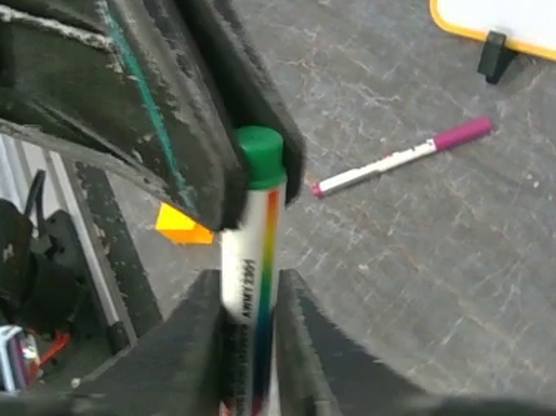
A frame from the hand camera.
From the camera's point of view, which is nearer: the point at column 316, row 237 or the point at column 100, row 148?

the point at column 100, row 148

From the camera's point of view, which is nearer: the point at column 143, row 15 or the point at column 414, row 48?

the point at column 143, row 15

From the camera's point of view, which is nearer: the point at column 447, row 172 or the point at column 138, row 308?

the point at column 447, row 172

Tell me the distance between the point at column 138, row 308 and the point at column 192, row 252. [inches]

roughly 2.7 inches

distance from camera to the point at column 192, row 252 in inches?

roughly 21.4 inches

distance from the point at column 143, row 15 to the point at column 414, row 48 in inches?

roughly 18.3 inches

